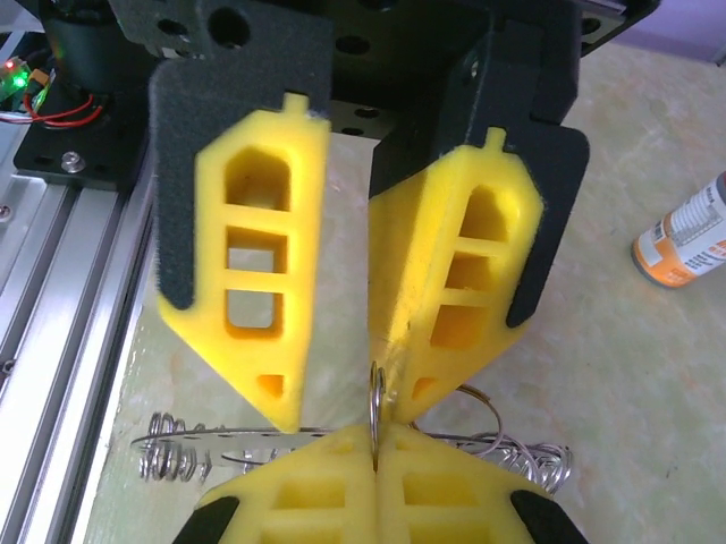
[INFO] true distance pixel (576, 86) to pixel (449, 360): 2.3 inches
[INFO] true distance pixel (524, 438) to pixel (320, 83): 10.3 inches
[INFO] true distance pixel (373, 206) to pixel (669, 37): 29.8 inches
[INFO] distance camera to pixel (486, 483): 2.6 inches
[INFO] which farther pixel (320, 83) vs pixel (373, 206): pixel (373, 206)
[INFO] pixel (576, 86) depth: 3.1 inches
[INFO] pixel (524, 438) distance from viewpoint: 10.6 inches
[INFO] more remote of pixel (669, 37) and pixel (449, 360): pixel (669, 37)
